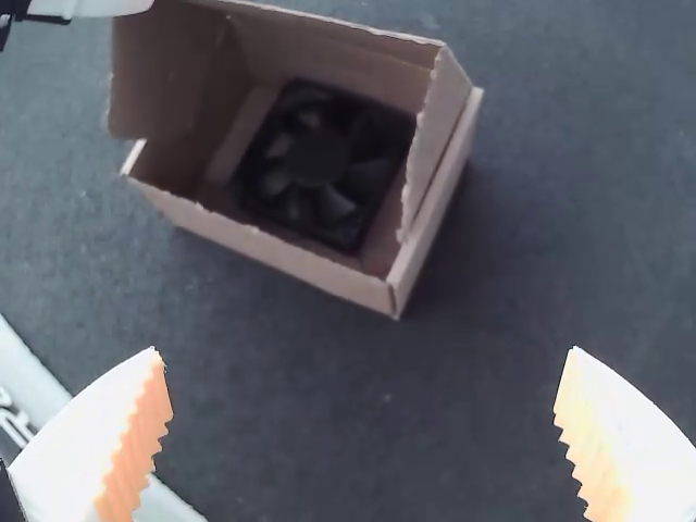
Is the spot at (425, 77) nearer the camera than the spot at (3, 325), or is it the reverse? the spot at (425, 77)
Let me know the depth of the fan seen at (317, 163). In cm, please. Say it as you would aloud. thirty-eight centimetres
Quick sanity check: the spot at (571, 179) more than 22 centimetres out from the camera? yep
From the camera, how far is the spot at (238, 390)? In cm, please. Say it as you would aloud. thirty-seven centimetres
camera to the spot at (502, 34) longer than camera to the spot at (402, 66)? yep
